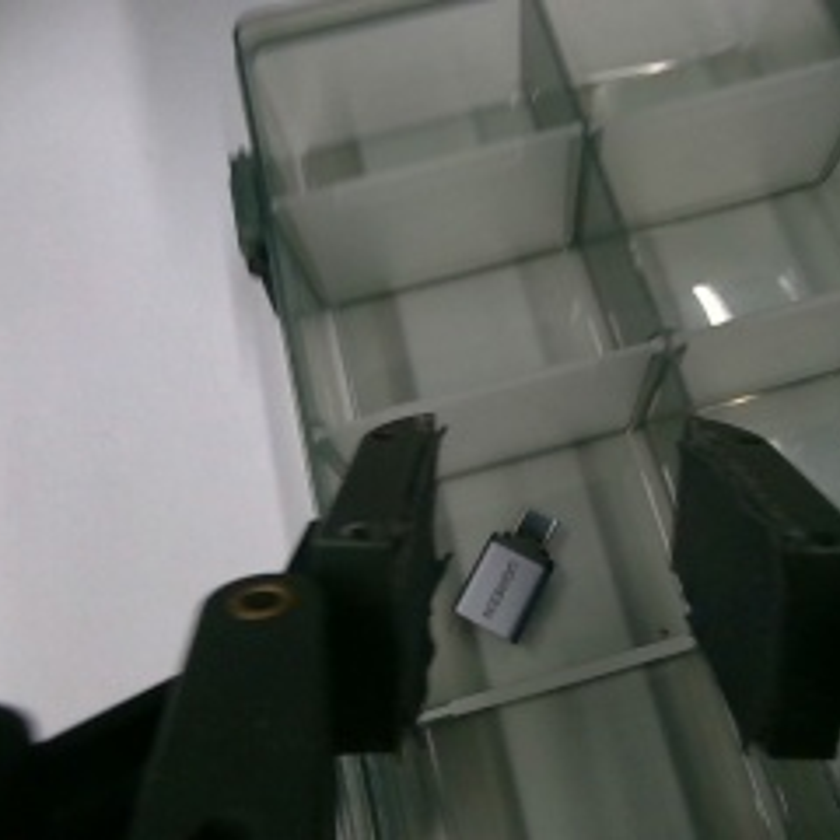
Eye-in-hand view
Q1. I'm curious how wide the small silver USB adapter is. In mm, please. Answer in JSON.
A1. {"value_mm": 15}

Q2. What's the camera depth reading for the small silver USB adapter (mm)? Answer in JSON.
A2. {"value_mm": 152}

Q3. What does the small silver USB adapter measure lengthwise (mm)? Answer in JSON.
A3. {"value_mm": 26}

